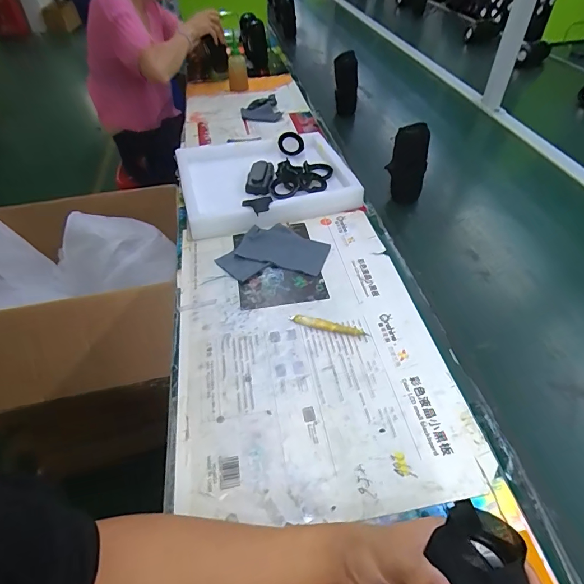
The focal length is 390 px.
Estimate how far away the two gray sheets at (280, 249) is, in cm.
70.7
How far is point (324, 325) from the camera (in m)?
0.593
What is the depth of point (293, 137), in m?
0.931
